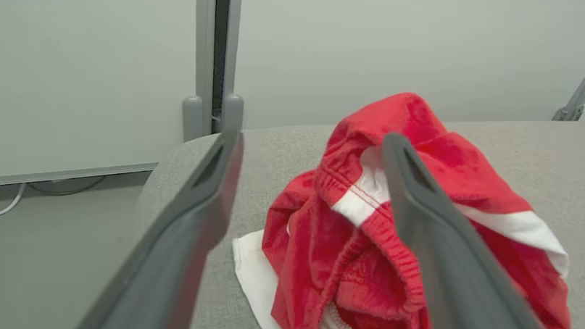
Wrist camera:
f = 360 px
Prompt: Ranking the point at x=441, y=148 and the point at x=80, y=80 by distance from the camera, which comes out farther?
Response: the point at x=80, y=80

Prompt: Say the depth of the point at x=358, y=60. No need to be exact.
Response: 738 millimetres

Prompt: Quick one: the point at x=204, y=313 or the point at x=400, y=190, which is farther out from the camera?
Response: the point at x=204, y=313

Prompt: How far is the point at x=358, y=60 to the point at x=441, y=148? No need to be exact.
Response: 577 millimetres

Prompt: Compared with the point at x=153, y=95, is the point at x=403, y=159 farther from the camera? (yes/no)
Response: no

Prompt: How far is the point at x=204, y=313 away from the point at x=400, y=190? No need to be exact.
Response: 223 millimetres

